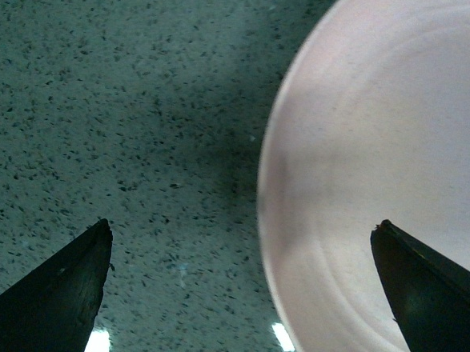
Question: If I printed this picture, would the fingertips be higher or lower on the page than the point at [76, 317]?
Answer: higher

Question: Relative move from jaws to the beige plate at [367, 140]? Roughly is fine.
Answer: 62 millimetres to the right, 6 millimetres up and 54 millimetres forward

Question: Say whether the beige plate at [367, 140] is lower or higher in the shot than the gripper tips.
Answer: higher

